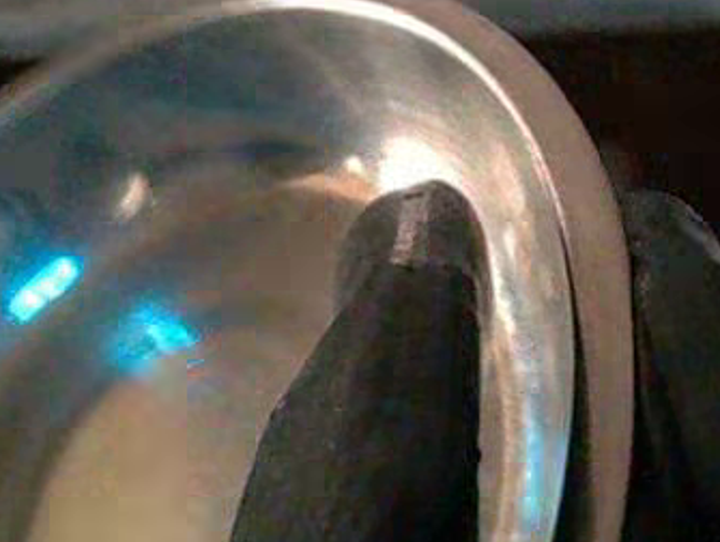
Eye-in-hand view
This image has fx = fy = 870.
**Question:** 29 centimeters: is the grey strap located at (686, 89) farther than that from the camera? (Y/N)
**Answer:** I can't find the grey strap in this picture.

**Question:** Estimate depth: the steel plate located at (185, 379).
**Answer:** 16.2 centimeters

